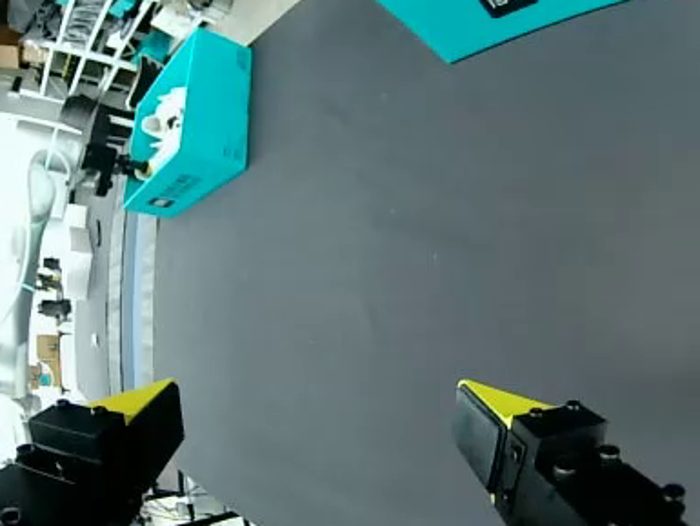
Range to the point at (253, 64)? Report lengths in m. 0.70m
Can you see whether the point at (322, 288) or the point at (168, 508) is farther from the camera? the point at (168, 508)
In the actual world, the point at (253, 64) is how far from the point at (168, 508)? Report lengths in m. 2.55m
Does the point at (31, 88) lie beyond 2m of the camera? yes
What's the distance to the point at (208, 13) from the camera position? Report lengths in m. 2.70m
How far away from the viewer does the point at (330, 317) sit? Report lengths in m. 0.49m
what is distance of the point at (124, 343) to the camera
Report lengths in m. 1.22m
